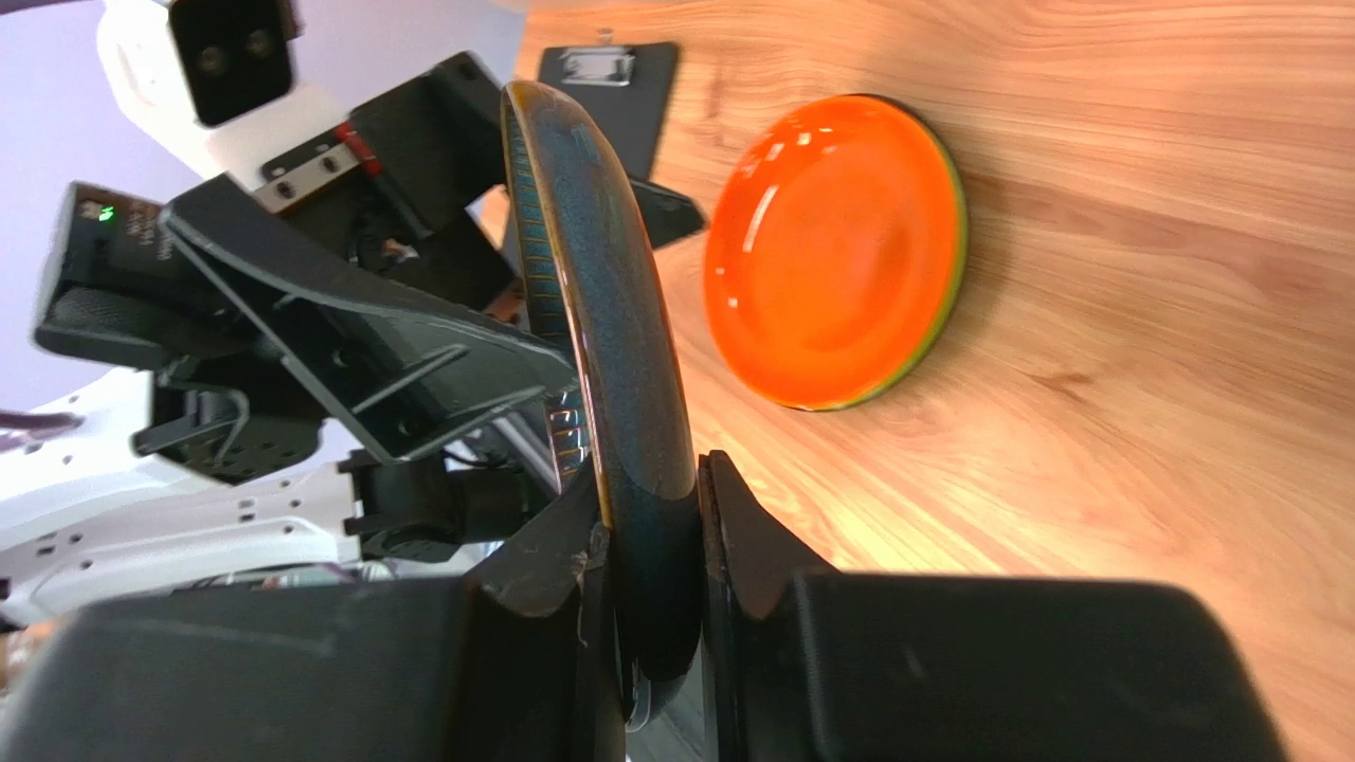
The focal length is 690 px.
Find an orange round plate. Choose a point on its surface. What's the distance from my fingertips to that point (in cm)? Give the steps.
Where the fingertips would meet: at (665, 457), depth ~ 14.9 cm
Orange round plate: at (839, 225), depth ~ 34.7 cm
Forward = object depth - fingertip depth = 34.7 - 14.9 = 19.8 cm
Right of the fingertips ~ 8.8 cm
Down from the fingertips ~ -9.5 cm
Total distance = sqrt(forward**2 + right**2 + down**2) = sqrt(19.8**2 + 8.8**2 + (-9.5)**2) = 23.7 cm
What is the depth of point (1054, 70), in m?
0.28
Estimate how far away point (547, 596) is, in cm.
6.8
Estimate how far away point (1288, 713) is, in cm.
21.6
